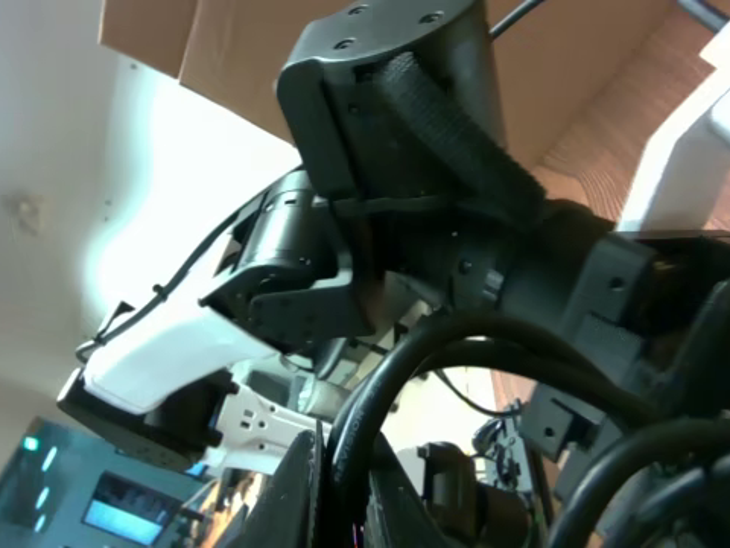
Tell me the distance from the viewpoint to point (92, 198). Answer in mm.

2934 mm.

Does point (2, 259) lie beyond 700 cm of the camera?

No.

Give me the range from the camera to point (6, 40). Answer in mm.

2338 mm.

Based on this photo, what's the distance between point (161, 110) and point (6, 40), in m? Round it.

0.80 m.

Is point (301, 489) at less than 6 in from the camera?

Yes.

